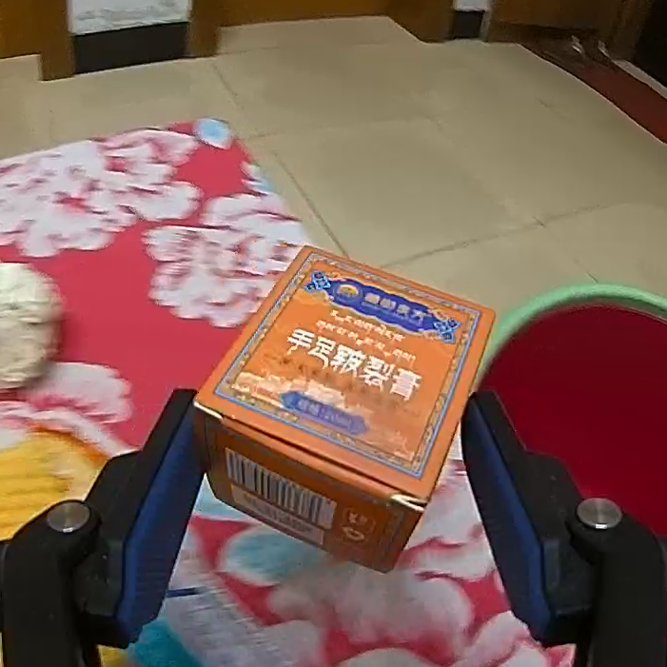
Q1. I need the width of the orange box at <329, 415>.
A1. It measures about 4 cm.

